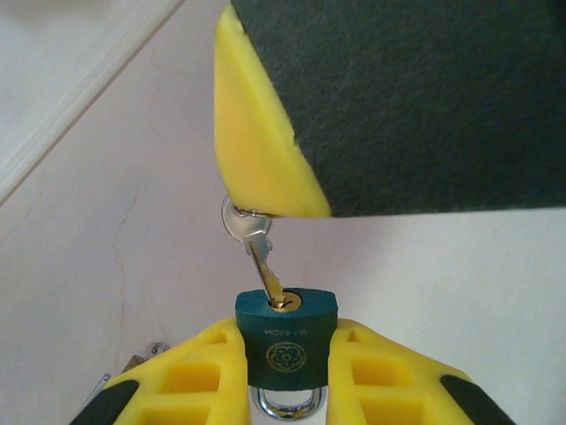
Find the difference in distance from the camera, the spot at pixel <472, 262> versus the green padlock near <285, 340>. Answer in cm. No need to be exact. 13 cm
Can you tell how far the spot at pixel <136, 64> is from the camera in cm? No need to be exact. 52 cm
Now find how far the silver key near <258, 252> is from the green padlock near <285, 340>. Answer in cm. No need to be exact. 2 cm
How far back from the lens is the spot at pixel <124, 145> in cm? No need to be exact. 43 cm
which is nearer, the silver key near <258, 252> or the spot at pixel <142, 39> the silver key near <258, 252>
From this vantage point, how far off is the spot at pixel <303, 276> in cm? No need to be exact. 25 cm
